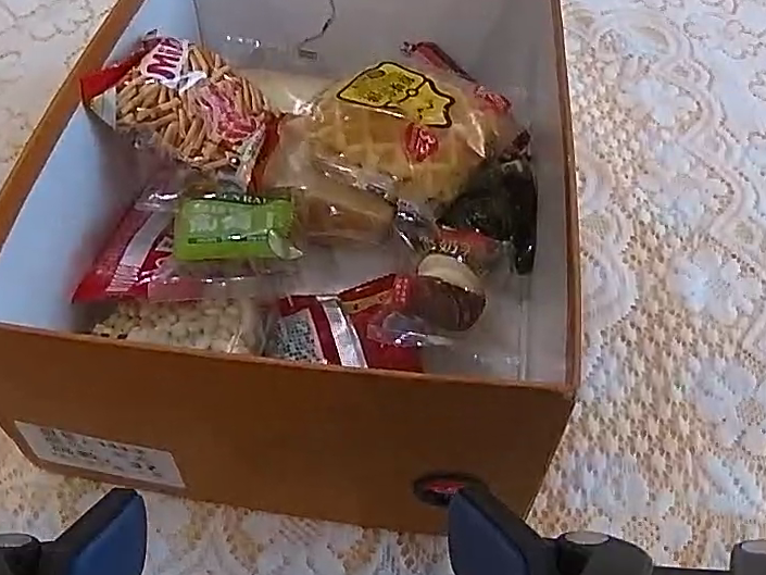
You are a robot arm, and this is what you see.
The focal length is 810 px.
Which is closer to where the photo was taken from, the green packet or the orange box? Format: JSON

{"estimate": "orange box"}

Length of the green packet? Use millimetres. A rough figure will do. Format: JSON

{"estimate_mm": 50}

